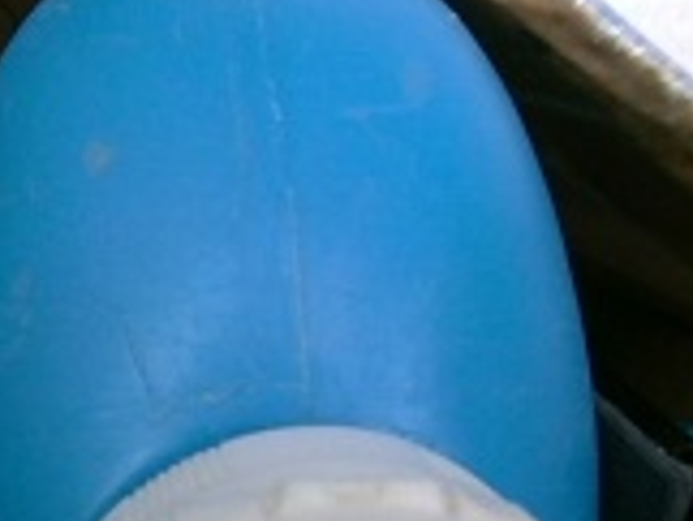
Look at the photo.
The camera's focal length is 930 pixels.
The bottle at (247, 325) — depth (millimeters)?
74 millimeters
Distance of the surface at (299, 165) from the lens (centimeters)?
7.9 centimeters
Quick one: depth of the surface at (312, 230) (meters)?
0.077 meters
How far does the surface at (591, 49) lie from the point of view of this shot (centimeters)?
8.8 centimeters
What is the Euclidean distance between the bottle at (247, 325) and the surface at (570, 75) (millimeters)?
41 millimeters
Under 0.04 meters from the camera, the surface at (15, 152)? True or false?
False
